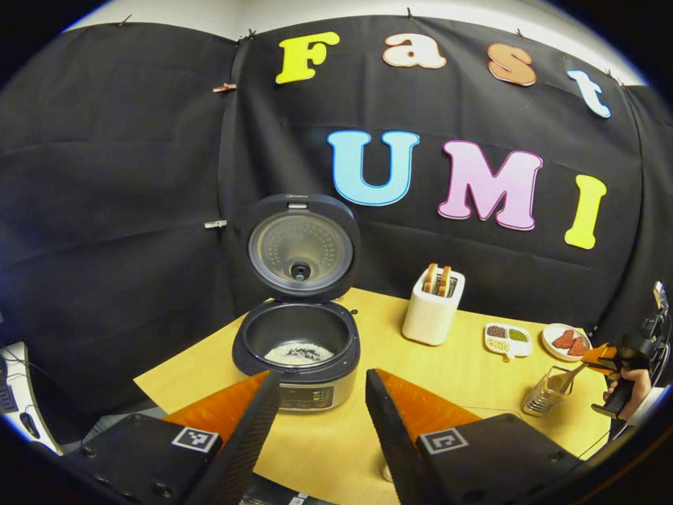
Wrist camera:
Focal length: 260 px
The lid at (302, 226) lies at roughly 47.0 cm from the camera.
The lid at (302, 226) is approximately 21.0 cm in width.
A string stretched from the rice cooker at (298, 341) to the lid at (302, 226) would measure 28.4 cm.
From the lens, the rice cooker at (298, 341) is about 54.3 cm away.
